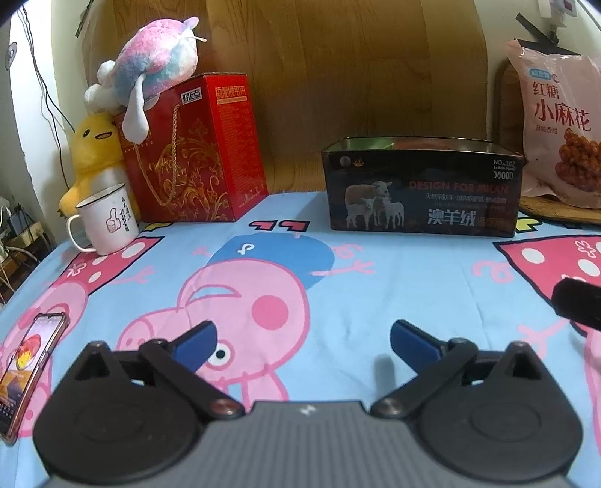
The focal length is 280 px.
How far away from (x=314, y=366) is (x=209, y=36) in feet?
1.620

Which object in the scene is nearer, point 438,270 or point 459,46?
point 438,270

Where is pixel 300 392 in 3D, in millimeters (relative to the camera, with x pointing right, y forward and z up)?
(-4, 141, -74)

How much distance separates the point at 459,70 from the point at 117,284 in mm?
524

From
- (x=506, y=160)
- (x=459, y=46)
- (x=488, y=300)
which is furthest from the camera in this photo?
(x=459, y=46)

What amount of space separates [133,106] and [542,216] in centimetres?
53.6

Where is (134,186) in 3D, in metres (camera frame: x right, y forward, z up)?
(-0.291, 0.394, 0.119)

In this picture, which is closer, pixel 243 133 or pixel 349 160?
pixel 349 160

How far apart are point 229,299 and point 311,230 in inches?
4.84

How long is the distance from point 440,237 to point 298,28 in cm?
34.9

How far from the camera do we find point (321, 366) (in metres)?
0.154

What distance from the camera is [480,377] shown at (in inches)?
2.94

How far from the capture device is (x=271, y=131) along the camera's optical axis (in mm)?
414

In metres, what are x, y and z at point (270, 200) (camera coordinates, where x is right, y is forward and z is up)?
(-0.056, 0.406, 0.084)

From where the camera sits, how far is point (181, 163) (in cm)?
33.7

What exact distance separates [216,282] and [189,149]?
196mm

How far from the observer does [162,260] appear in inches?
11.58

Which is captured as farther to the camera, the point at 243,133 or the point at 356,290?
the point at 243,133

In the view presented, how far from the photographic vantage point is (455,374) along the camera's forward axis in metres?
0.069

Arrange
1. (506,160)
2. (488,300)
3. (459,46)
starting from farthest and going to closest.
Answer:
1. (459,46)
2. (506,160)
3. (488,300)

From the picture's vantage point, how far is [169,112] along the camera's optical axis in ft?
0.981

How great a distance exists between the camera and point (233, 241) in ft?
1.002

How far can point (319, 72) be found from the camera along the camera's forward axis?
0.342 meters
